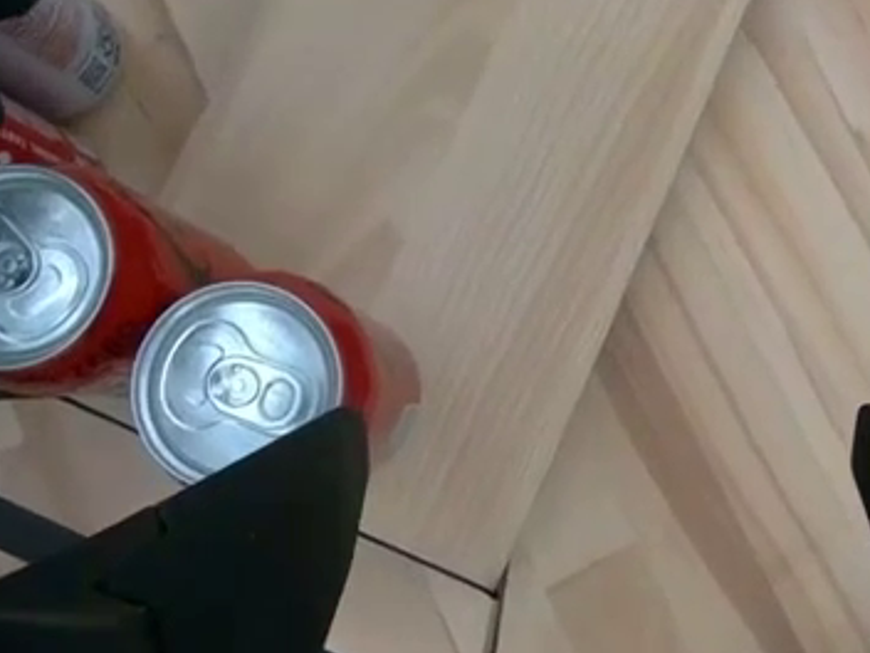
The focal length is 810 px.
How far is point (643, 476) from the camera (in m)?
0.370
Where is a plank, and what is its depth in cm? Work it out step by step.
Location: (433, 154)
Edge pixels: (252, 45), (652, 217)
Size in the image = sqrt((652 - 252)**2 + (217 - 45)**2) = 435 px
Real size ~ 18.9 cm
Depth = focal length * real size / size in the image = 810 * 18.9 / 435 = 35.2 cm
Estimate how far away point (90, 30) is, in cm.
36.5
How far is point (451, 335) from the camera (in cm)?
33.4
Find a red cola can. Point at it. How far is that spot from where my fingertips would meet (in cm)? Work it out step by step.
Where the fingertips would meet: at (625, 434), depth ~ 10.9 cm
Red cola can: at (48, 265), depth ~ 21.0 cm
Forward = object depth - fingertip depth = 21.0 - 10.9 = 10.1 cm
Right of the fingertips ~ -14.1 cm
Down from the fingertips ~ -2.7 cm
Distance = sqrt(forward**2 + right**2 + down**2) = sqrt(10.1**2 + (-14.1)**2 + (-2.7)**2) = 17.6 cm
